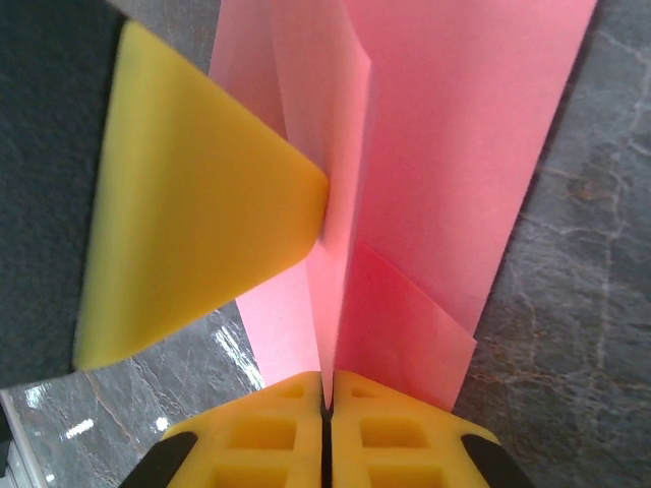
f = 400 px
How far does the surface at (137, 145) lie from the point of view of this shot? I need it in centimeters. 3.6
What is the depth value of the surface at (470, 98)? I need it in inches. 2.9
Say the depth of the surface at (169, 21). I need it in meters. 0.132
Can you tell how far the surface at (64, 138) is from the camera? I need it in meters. 0.034
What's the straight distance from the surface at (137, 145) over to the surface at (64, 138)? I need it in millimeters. 6
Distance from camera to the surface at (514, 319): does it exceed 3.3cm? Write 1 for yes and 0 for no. 1
